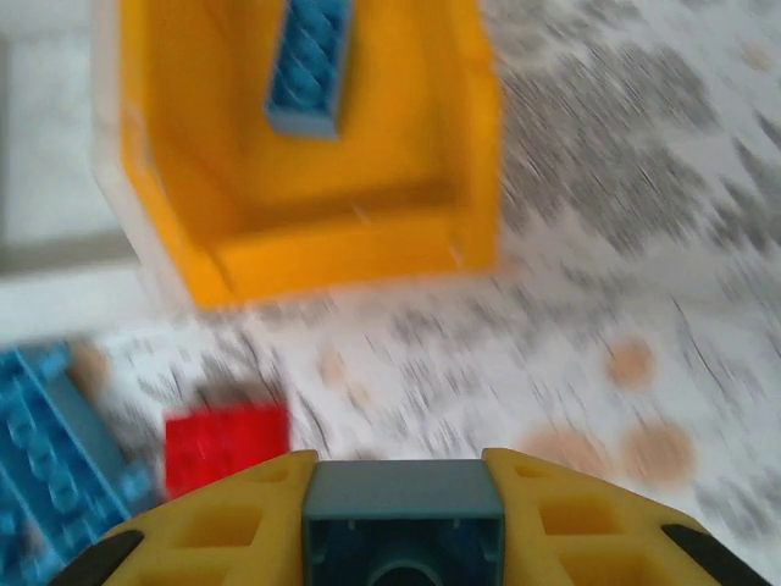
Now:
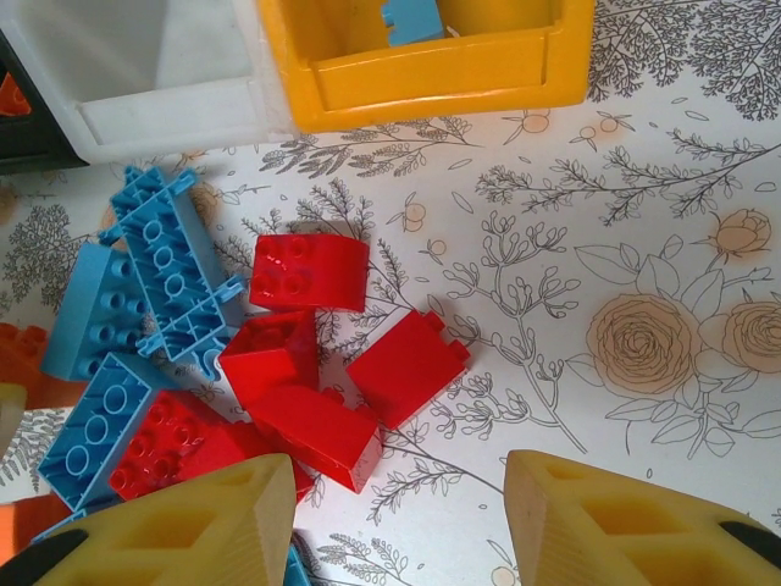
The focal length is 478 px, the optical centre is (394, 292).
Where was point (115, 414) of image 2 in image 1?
out of view
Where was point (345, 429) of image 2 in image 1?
out of view
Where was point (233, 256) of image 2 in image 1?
[134, 427]
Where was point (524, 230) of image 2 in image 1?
[442, 373]
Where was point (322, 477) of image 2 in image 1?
out of view
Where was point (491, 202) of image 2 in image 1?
[407, 346]
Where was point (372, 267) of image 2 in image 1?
[294, 421]
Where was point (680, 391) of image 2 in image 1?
hidden
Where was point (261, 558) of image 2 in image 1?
on the gripper
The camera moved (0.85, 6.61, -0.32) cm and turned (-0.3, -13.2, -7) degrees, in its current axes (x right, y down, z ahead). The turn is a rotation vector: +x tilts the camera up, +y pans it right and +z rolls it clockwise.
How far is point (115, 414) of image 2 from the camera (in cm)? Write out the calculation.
Match in image 1: out of view, so can't triangulate
Depth by eye ≈ 21.5 cm
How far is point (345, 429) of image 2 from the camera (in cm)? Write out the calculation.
Match in image 1: out of view, so can't triangulate
Depth by eye ≈ 17.4 cm
